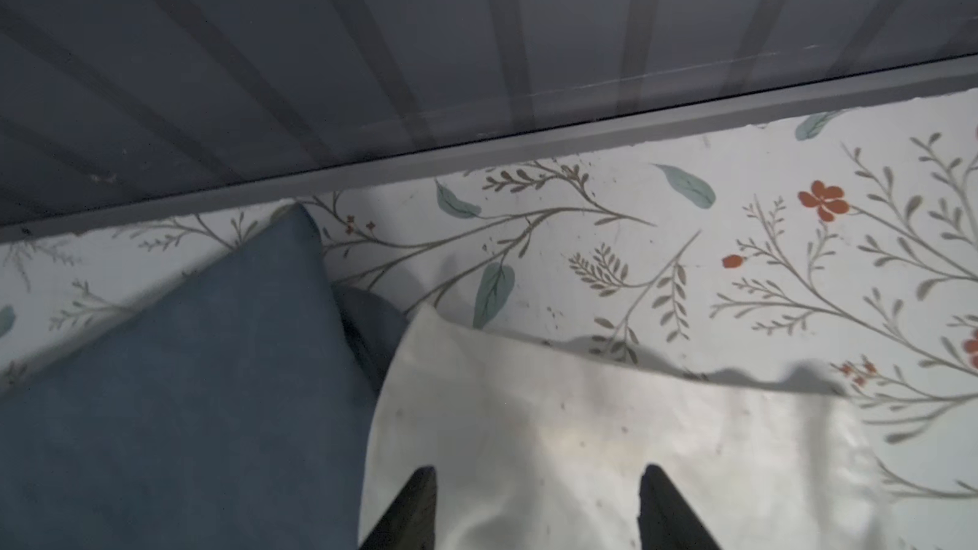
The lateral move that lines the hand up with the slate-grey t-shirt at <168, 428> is 12.6 centimeters to the left.
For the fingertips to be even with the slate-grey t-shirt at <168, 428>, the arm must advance 4.3 centimeters.
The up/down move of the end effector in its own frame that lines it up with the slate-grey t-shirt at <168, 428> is 2.6 centimeters down.
